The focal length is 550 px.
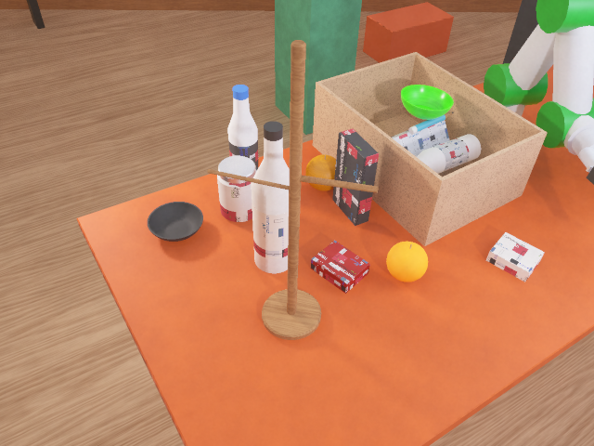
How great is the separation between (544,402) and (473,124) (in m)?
1.08

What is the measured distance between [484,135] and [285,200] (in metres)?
0.57

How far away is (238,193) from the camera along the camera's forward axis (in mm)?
1063

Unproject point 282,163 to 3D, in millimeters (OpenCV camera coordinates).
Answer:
(-23, -95, 885)

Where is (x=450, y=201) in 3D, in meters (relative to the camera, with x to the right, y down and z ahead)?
(0.294, -0.042, 1.031)

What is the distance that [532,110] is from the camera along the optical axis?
1.47 meters

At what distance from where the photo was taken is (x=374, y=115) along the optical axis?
4.502 feet

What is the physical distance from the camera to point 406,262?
970mm

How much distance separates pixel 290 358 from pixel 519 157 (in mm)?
612

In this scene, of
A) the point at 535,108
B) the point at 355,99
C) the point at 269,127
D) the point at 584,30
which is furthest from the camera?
the point at 535,108

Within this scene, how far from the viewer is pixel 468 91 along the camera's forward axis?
1219 millimetres

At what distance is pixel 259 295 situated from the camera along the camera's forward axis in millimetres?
989

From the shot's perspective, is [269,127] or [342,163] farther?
[342,163]

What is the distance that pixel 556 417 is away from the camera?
5.750 feet

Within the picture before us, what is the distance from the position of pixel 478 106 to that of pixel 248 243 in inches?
23.74

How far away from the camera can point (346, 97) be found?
1.28m

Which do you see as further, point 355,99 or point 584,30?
point 355,99
